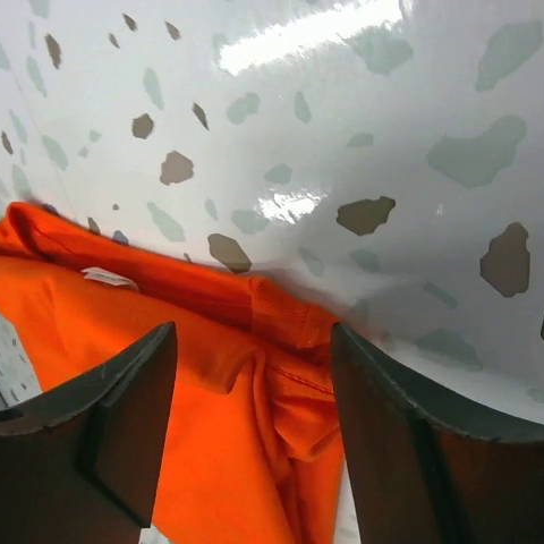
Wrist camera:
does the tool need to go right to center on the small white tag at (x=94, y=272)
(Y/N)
N

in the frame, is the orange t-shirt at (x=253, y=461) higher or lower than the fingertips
lower

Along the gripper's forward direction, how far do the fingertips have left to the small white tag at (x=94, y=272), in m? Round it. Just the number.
0.06

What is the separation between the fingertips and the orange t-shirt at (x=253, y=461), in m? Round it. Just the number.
0.07

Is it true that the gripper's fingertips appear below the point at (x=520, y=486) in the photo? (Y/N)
N

